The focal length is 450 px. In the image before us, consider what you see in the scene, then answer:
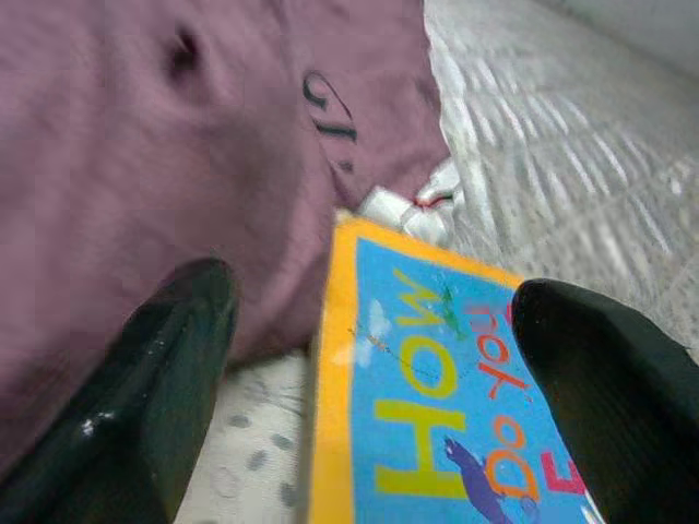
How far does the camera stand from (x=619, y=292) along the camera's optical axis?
1.129ft

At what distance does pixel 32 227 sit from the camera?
0.297 feet

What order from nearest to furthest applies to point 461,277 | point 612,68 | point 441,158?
point 461,277 → point 441,158 → point 612,68

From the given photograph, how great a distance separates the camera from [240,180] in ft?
0.392

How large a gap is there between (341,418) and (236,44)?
0.132 meters

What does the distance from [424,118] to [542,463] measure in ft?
0.764

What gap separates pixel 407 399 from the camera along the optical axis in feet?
0.610

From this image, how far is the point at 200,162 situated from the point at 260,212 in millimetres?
30

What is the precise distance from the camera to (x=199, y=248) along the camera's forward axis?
0.109 metres

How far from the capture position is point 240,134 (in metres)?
0.116

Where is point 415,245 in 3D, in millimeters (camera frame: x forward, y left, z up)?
(249, -36, 9)

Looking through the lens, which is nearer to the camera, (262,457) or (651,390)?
(651,390)

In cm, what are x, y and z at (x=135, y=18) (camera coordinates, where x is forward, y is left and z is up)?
(12.4, 6.1, 6.8)

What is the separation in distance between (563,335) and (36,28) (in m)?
0.148

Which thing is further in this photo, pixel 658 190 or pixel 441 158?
pixel 658 190

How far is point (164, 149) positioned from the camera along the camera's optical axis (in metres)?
0.100

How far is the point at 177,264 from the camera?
104 mm
